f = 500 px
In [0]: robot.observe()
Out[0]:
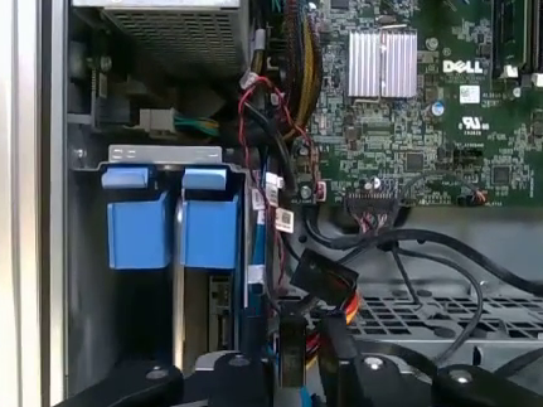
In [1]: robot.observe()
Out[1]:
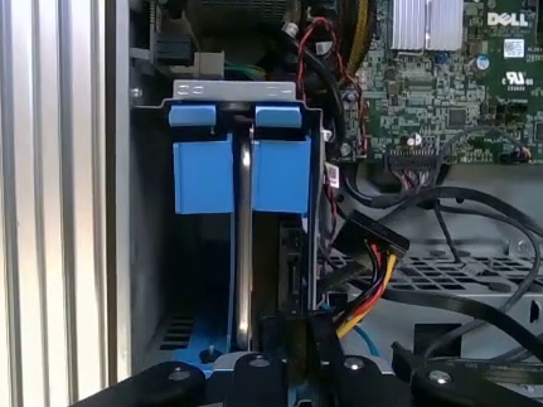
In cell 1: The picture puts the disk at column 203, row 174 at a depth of 18.0 cm.
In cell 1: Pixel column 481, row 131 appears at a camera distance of 32.4 cm.
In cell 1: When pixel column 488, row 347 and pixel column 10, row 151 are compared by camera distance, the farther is pixel column 10, row 151.
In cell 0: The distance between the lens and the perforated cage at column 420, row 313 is 30.8 cm.
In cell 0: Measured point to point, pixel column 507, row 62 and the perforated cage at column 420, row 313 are 16.6 cm apart.
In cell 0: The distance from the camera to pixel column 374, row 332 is 27.4 cm.
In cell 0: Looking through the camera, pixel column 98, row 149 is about 20.9 cm away.
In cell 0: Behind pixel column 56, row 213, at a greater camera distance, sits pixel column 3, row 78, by 15.1 cm.
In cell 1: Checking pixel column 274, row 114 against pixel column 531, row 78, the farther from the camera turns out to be pixel column 531, row 78.
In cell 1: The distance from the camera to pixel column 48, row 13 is 31.1 cm.
